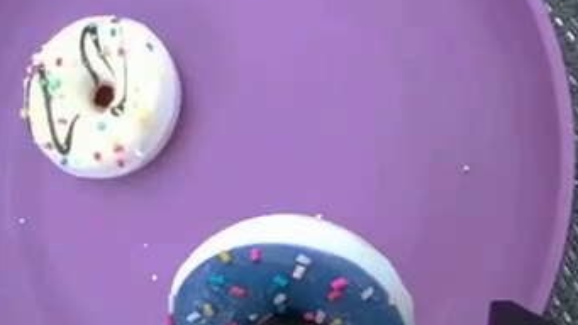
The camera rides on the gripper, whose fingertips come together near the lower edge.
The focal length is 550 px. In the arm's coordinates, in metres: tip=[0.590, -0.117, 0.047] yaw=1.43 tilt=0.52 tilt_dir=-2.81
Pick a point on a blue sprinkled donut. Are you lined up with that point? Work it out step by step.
Blue sprinkled donut: pixel (316, 300)
Spot straight below the gripper: (401, 320)
Gap right in the picture ≈ -0.012 m
Gap up in the picture ≈ 0.005 m
Picture right, in the arm's axes = (cos(yaw), sin(yaw)) = (cos(1.43), sin(1.43)) = (0.140, 0.990)
Picture up, in the arm's axes = (-sin(yaw), cos(yaw)) = (-0.990, 0.140)
Move = gap right × picture right + gap up × picture up = -0.012 × (0.140, 0.990) + 0.005 × (-0.990, 0.140) = (-0.007, -0.011) m
Goal = tip + move = (0.590, -0.117) + (-0.007, -0.011) = (0.583, -0.128) m
Distance to move = √((-0.007)² + (-0.011)²) = 0.013 m
Lined up (within 0.02 m)? 0.013 < 0.02, so yes
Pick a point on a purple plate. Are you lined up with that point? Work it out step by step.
Purple plate: pixel (316, 73)
Spot straight below the gripper: (401, 320)
Gap right in the picture ≈ -0.031 m
Gap up in the picture ≈ 0.067 m
Picture right, in the arm's axes = (cos(yaw), sin(yaw)) = (cos(1.43), sin(1.43)) = (0.140, 0.990)
Picture up, in the arm's axes = (-sin(yaw), cos(yaw)) = (-0.990, 0.140)
Move = gap right × picture right + gap up × picture up = -0.031 × (0.140, 0.990) + 0.067 × (-0.990, 0.140) = (-0.071, -0.021) m
Goal = tip + move = (0.590, -0.117) + (-0.071, -0.021) = (0.519, -0.138) m
Distance to move = √((-0.071)² + (-0.021)²) = 0.074 m
Lined up (within 0.02 m)? 0.074 ≥ 0.02, so no
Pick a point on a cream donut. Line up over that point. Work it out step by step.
Cream donut: pixel (102, 93)
Spot straight below the gripper: (401, 320)
Gap right in the picture ≈ -0.091 m
Gap up in the picture ≈ 0.062 m
Picture right, in the arm's axes = (cos(yaw), sin(yaw)) = (cos(1.43), sin(1.43)) = (0.140, 0.990)
Picture up, in the arm's axes = (-sin(yaw), cos(yaw)) = (-0.990, 0.140)
Move = gap right × picture right + gap up × picture up = -0.091 × (0.140, 0.990) + 0.062 × (-0.990, 0.140) = (-0.074, -0.081) m
Goal = tip + move = (0.590, -0.117) + (-0.074, -0.081) = (0.516, -0.198) m
Distance to move = √((-0.074)² + (-0.081)²) = 0.110 m
Lined up to begin with (within 0.02 m)? 0.110 ≥ 0.02, so no
